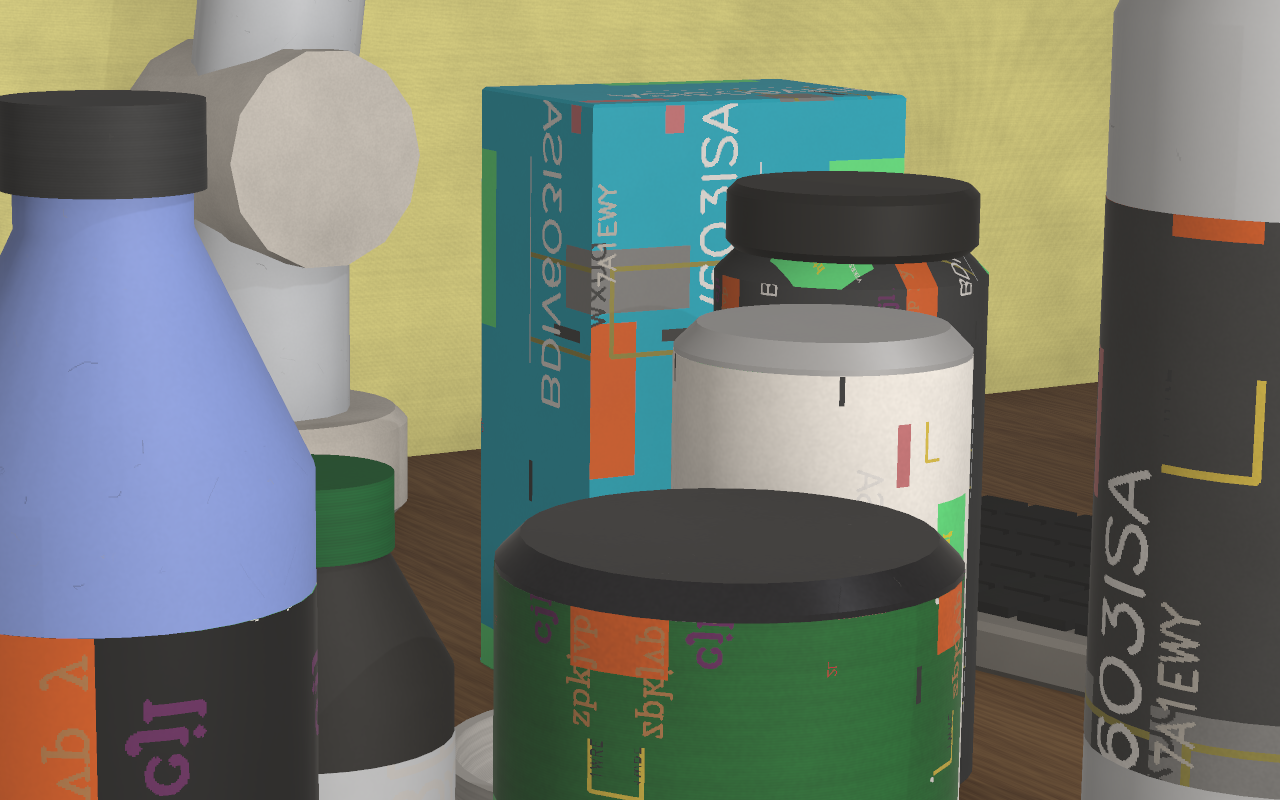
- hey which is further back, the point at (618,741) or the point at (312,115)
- the point at (312,115)
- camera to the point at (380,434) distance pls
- 36.8 inches
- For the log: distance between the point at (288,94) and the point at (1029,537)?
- 10.6 inches
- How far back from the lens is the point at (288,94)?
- 35.5 inches
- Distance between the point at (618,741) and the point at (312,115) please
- 20.2 inches
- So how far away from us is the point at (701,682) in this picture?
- 16.5 inches
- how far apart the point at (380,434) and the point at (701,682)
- 20.7 inches
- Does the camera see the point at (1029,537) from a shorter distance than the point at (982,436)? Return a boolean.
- false
